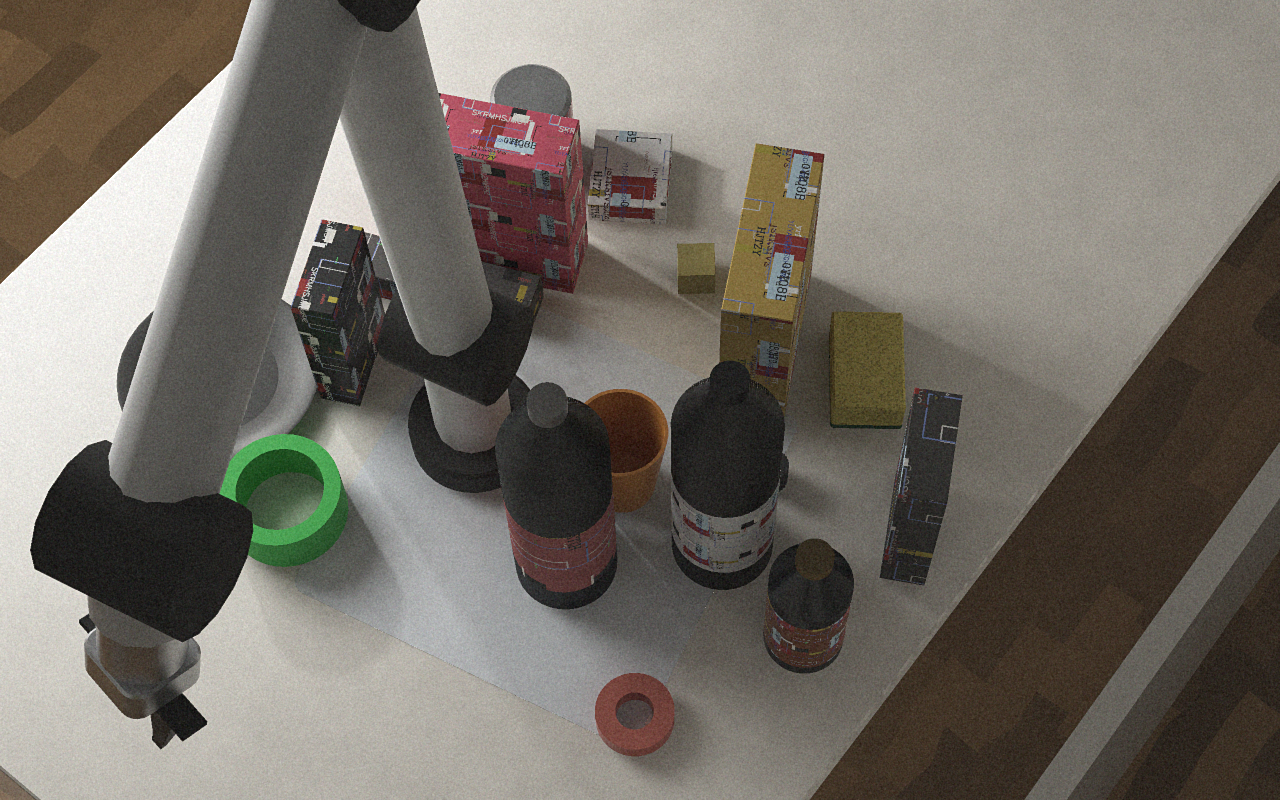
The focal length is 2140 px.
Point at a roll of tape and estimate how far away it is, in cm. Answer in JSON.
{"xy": [286, 460], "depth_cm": 186.7}
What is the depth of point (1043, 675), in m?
2.706
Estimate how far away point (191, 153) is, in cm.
204.2
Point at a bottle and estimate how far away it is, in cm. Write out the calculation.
Location: (558, 497)
Endpoints: (503, 499), (612, 491)
Apparent size = √((612 - 503)² + (499 - 491)²) = 109 px
Physical size ≈ 8.5 cm
Distance from the camera = focal length · physical size / apparent size = 2140 · 8.5 / 109 = 166.9 cm
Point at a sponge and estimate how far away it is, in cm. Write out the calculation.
Location: (867, 370)
Endpoints: (867, 312), (867, 428)
Apparent size = 428 - 312 = 116 px
Physical size ≈ 10.5 cm
Distance from the camera = focal length · physical size / apparent size = 2140 · 10.5 / 116 = 193.7 cm
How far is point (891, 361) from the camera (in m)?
1.885
